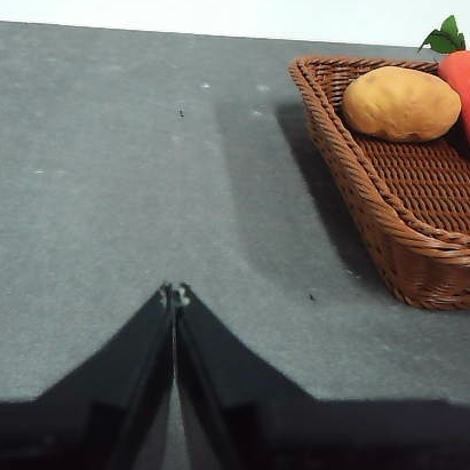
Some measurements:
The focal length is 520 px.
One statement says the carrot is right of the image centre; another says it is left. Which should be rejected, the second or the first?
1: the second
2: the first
1
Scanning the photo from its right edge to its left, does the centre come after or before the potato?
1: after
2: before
1
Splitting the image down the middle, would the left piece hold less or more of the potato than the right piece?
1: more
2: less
2
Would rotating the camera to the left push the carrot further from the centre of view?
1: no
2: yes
2
